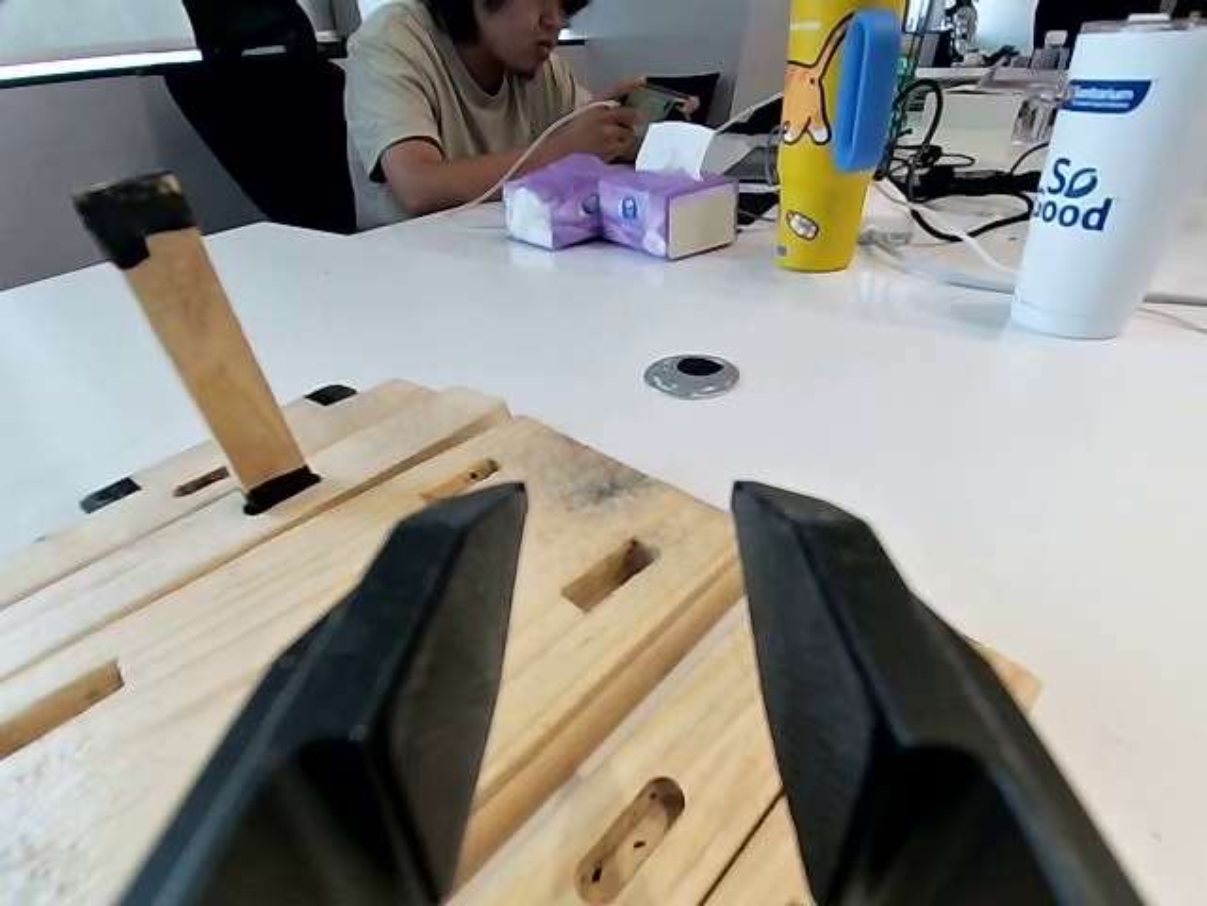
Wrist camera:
Operator: Is the purple packet at (551, 202) more than 5 centimetres wide, edge to edge? Return a boolean.
Robot: true
Operator: Guess how far the purple packet at (551, 202) is from the lens. [cm]
Robot: The camera is 60.9 centimetres from the purple packet at (551, 202).
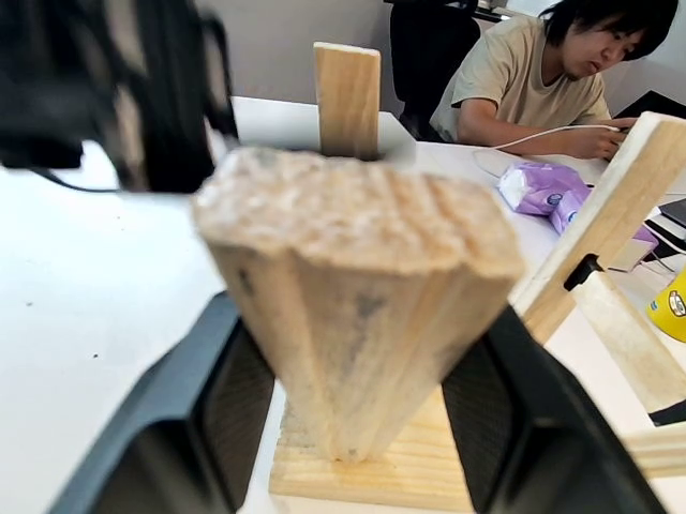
Operator: Guess how far the purple packet at (532, 187) is from the lens. [cm]
Robot: The camera is 55.9 centimetres from the purple packet at (532, 187).
